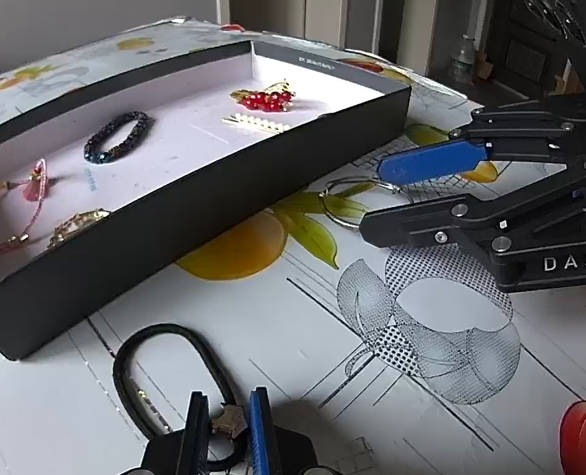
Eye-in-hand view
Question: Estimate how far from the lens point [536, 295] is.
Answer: 7 inches

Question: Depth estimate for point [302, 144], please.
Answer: 8 inches

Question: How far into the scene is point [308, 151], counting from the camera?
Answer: 8 inches

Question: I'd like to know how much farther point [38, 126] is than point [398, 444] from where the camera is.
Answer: 4 inches

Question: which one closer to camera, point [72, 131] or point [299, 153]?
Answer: point [299, 153]

